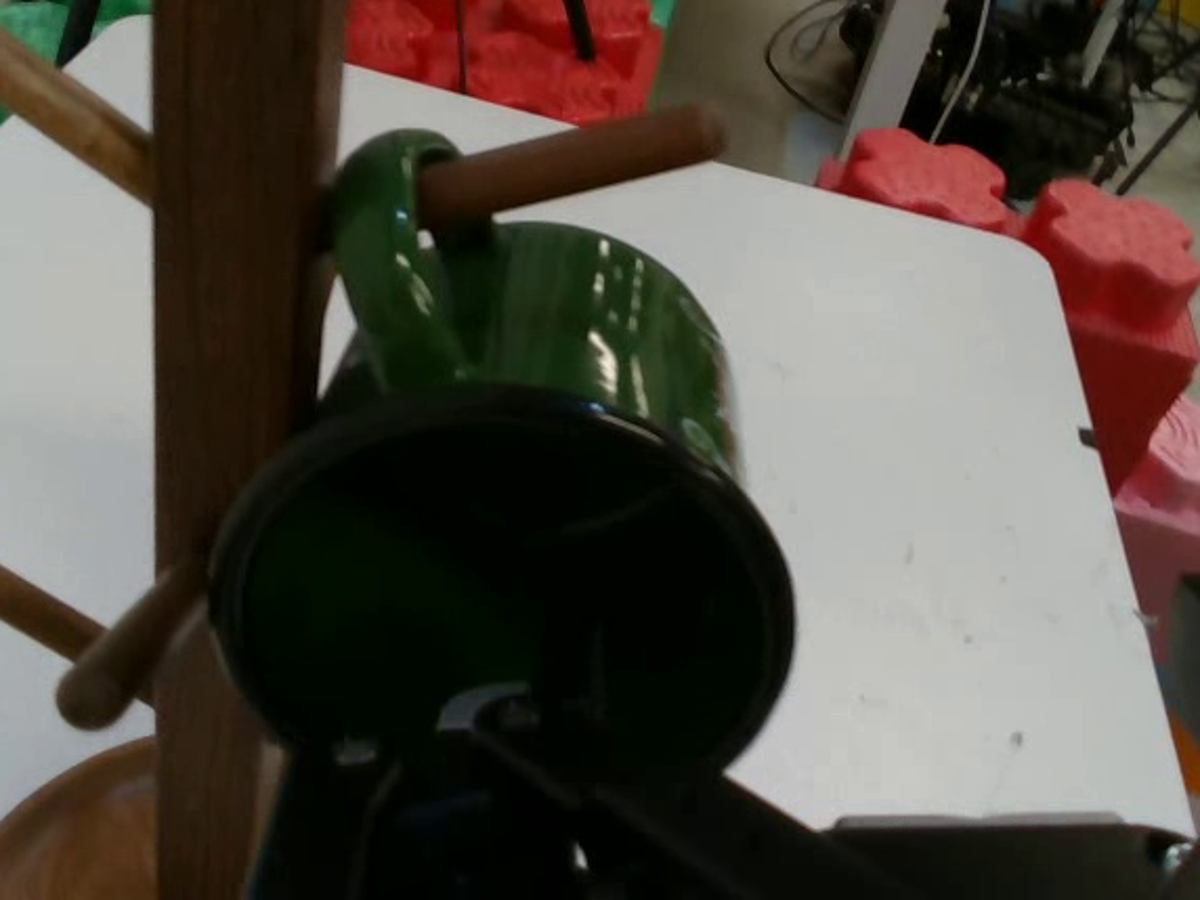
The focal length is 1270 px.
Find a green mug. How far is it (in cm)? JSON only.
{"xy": [512, 506], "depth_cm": 23.6}
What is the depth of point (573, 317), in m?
0.202
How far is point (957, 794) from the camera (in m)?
0.478
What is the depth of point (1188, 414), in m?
1.098
